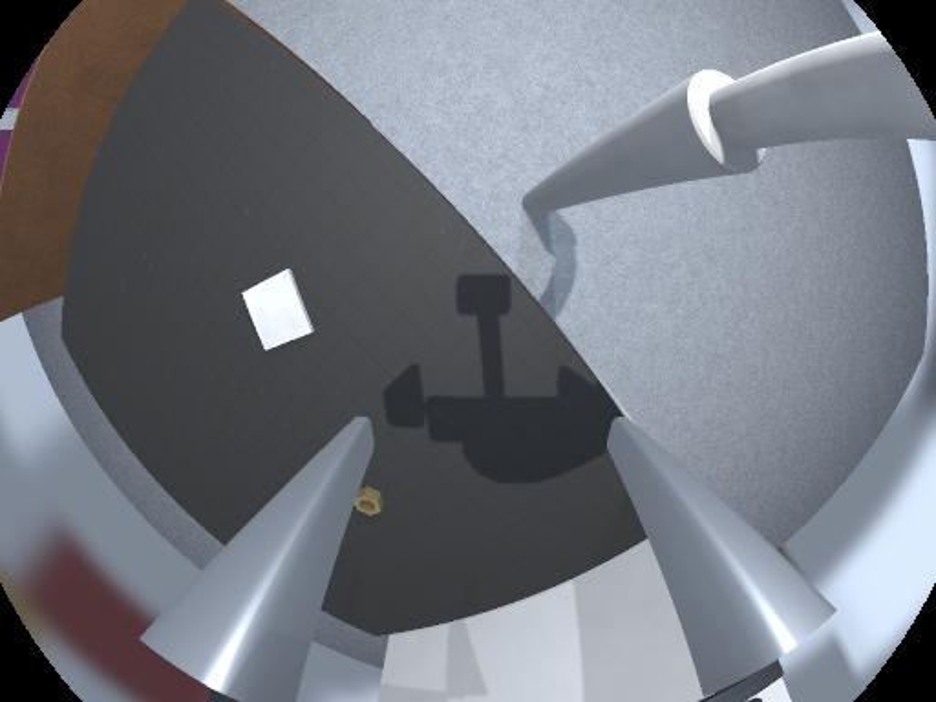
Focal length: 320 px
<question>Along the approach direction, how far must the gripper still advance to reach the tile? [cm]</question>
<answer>11.4</answer>
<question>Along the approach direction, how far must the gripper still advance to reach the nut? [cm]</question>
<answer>10.4</answer>
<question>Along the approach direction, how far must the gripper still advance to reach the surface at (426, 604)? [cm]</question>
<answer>10.6</answer>
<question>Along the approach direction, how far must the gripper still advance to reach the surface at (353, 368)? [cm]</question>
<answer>11.6</answer>
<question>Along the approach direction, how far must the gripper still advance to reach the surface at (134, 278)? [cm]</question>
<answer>12.3</answer>
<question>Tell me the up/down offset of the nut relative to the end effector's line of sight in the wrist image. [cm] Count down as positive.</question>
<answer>17.6</answer>
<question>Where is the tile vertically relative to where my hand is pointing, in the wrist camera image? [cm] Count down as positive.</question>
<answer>-2.6</answer>
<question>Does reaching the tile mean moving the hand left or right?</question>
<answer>left</answer>
